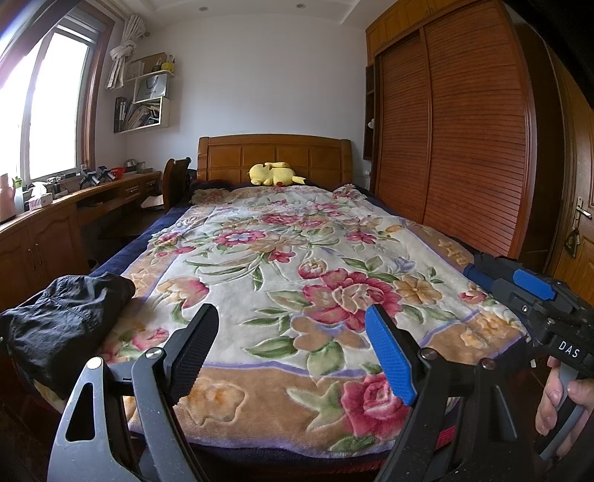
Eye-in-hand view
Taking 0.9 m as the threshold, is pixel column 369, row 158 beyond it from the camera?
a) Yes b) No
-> a
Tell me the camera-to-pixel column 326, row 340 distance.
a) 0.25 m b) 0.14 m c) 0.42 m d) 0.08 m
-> c
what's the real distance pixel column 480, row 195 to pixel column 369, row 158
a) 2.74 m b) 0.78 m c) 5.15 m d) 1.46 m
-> d
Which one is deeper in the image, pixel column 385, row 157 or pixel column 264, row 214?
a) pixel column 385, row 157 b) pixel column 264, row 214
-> a
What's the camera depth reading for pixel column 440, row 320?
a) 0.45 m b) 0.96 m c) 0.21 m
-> a
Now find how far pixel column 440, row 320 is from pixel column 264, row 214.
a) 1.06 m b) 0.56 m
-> a
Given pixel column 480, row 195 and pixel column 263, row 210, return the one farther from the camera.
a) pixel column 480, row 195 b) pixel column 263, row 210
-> b
